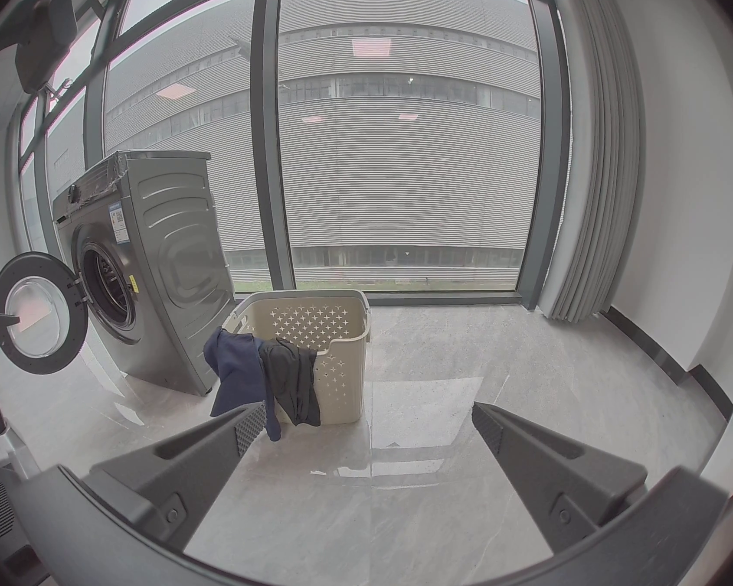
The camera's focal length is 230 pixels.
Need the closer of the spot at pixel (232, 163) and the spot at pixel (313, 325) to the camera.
The spot at pixel (313, 325) is in front.
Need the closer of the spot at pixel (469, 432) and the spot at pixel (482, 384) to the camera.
The spot at pixel (469, 432) is in front.
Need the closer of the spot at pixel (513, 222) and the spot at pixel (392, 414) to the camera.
The spot at pixel (392, 414) is in front.
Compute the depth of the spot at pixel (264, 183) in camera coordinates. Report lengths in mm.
Depth: 926 mm.
